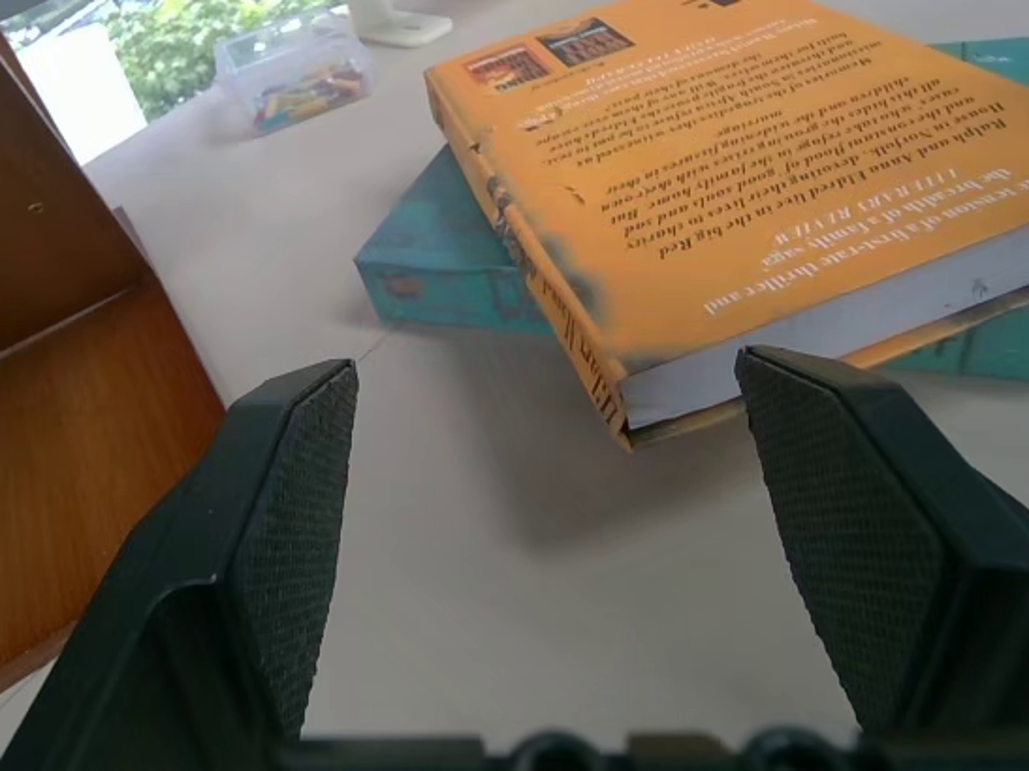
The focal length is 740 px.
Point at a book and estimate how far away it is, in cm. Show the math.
Location: (715, 164)
Edges: (517, 261), (1026, 87)
Size in pixels = √((1026 - 517)² + (261 - 87)²) = 538 px
Actual size ≈ 14.9 cm
Distance from the camera = focal length × actual size / size in pixels = 740 × 14.9 / 538 = 20.5 cm
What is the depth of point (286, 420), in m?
0.077
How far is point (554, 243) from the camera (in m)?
0.201
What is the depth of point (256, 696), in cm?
6.5
